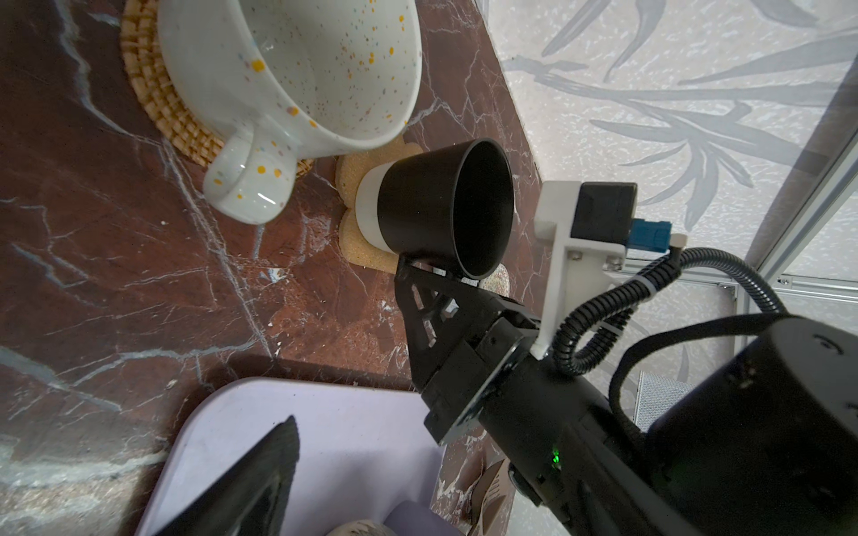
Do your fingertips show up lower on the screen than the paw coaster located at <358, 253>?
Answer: yes
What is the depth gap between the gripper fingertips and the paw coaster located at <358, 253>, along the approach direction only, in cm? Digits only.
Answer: 17.0
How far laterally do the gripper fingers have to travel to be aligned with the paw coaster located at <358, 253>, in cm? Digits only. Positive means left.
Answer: 5.5
